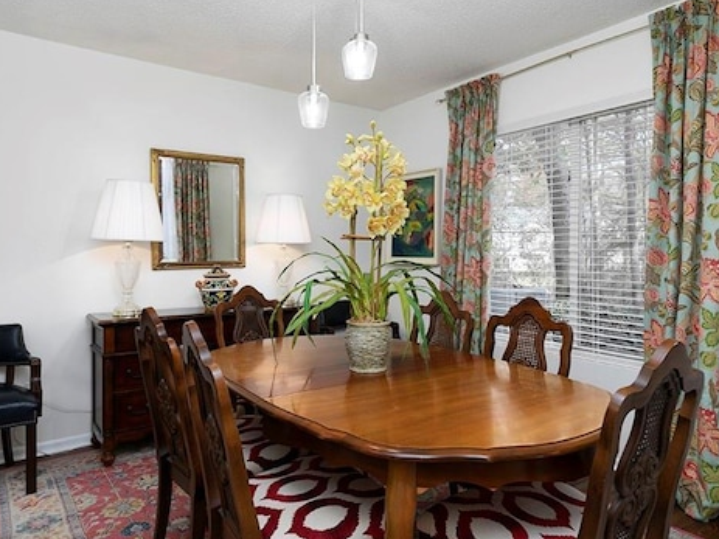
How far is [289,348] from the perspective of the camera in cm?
251

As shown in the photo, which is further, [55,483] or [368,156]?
[55,483]

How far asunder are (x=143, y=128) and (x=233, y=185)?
73 cm

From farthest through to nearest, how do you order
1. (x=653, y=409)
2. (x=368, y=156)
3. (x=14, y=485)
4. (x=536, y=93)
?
(x=536, y=93) > (x=14, y=485) > (x=368, y=156) > (x=653, y=409)

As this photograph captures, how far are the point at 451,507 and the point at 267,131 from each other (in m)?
3.19

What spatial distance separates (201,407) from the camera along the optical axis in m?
1.53

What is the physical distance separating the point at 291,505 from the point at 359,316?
2.38 feet

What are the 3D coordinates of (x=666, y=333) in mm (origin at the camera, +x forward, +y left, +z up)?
(2642, -1515, -311)

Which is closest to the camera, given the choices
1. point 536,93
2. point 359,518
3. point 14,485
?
point 359,518

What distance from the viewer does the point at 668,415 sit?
1.28 meters

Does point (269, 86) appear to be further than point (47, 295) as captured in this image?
Yes

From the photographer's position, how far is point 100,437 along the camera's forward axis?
10.5 ft

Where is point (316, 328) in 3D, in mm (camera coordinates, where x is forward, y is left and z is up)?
(3801, 318, -424)

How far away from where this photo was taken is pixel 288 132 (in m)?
4.14

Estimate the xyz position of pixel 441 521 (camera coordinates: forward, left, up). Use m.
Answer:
(1.52, -0.23, -0.71)

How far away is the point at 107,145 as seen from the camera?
334cm

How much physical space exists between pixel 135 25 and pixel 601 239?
2.94m

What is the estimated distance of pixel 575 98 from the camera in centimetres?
316

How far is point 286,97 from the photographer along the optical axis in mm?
4130

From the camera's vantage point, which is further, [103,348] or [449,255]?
[449,255]

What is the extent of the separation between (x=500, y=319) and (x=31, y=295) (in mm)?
2721

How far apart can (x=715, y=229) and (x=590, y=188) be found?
31.2 inches

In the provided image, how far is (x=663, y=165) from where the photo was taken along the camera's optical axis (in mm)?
2665
